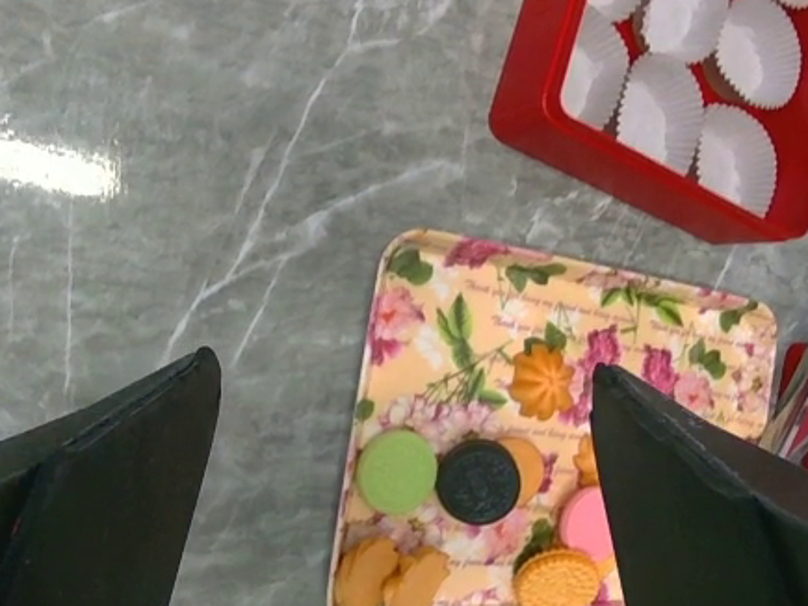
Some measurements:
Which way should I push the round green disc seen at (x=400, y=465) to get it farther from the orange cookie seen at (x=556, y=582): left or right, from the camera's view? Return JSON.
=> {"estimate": "left"}
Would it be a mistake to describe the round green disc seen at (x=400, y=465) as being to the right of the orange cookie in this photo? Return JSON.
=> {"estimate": "yes"}
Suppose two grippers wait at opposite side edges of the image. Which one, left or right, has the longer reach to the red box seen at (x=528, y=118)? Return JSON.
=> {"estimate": "left"}
